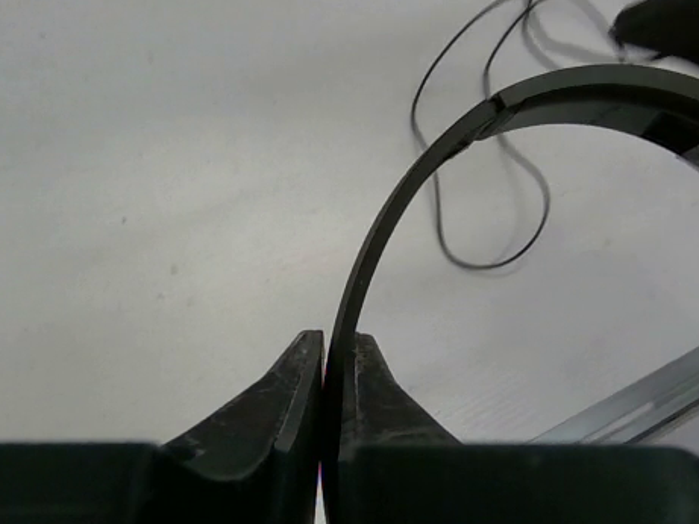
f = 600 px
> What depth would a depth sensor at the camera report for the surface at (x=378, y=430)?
~8.3 centimetres
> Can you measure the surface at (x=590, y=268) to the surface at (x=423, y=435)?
~42.0 centimetres
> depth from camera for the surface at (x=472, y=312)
~42.9 centimetres
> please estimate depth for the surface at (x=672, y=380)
~45.5 centimetres
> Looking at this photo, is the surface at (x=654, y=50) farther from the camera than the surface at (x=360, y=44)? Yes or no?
no
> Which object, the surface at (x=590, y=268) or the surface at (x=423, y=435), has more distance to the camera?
the surface at (x=590, y=268)
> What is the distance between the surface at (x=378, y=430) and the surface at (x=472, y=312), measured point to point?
~35.6 centimetres
